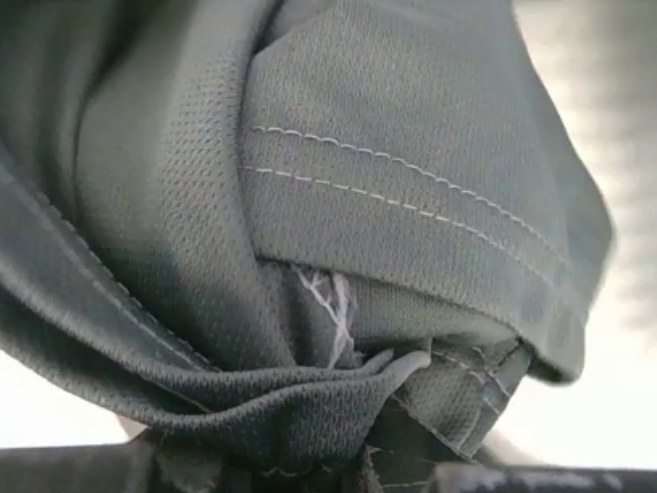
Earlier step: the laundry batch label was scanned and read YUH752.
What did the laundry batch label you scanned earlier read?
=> YUH752
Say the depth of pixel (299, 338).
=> The z-distance from the camera to pixel (299, 338) is 11.7 cm.
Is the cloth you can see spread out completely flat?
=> No, it's bunched up
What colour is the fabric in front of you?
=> Dark greyish green
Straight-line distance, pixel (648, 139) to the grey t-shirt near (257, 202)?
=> Pixel (648, 139) and the grey t-shirt near (257, 202) are 16.9 cm apart.
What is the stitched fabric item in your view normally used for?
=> Wearing as clothing
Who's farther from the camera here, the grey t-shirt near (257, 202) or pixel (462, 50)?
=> In this photo, of the grey t-shirt near (257, 202) and pixel (462, 50), the more distant one is pixel (462, 50).
